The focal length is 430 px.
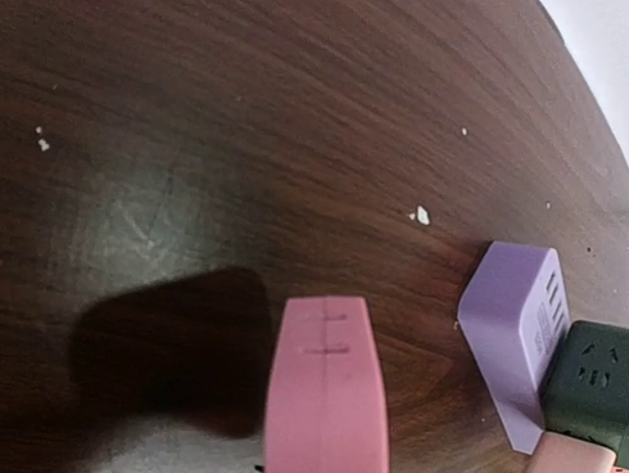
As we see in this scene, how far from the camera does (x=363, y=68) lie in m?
0.136

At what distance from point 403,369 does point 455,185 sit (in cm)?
7.8

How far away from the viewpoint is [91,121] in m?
0.085

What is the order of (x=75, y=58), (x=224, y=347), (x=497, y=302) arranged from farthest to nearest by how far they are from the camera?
(x=497, y=302) > (x=224, y=347) > (x=75, y=58)

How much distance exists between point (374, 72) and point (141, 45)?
0.079 metres

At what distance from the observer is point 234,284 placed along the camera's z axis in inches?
4.33

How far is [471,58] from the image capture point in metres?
0.180

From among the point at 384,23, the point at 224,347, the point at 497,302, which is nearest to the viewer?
the point at 224,347

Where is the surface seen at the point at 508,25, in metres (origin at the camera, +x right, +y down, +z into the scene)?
(0.108, -0.119, 0.206)

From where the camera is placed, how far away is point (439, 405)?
0.583ft

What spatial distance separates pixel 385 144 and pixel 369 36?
1.50 inches

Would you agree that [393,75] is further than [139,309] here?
Yes

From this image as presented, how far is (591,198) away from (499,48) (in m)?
0.197

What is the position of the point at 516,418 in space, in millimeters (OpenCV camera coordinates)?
(115, 102, 212)

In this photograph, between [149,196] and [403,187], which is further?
[403,187]

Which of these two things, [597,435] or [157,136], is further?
[597,435]

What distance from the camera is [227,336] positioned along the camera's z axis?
0.359ft

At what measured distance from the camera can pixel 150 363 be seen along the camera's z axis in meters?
0.096

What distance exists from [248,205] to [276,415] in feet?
0.222

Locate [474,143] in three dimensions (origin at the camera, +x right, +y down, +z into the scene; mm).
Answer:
(72, -42, 182)

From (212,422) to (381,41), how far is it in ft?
0.438

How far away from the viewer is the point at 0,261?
0.240 feet

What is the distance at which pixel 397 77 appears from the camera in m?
0.147
